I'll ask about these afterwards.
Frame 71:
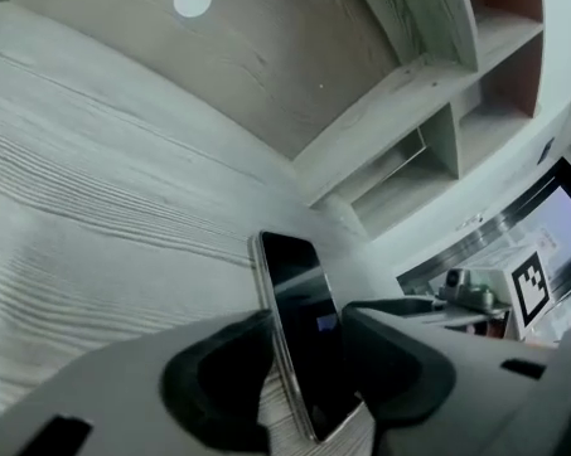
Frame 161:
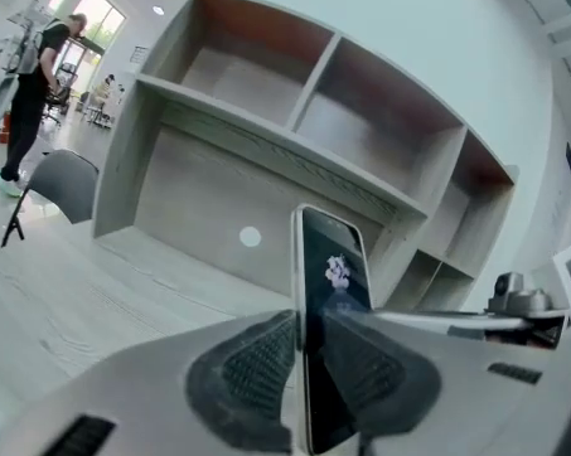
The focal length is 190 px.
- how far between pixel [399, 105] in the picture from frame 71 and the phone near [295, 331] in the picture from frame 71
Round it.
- 0.32m.
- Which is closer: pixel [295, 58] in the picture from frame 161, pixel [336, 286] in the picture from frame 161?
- Pixel [336, 286] in the picture from frame 161.
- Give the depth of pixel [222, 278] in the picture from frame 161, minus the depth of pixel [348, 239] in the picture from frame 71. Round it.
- 0.08m.
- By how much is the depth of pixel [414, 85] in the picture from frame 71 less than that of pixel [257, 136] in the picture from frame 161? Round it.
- 0.17m.
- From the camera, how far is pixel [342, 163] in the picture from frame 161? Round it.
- 0.28m.
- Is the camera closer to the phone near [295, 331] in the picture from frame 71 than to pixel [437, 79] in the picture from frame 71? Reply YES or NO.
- YES.
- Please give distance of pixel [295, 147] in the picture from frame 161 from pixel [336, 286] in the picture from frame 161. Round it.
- 0.26m.
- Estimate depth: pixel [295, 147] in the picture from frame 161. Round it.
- 0.31m.
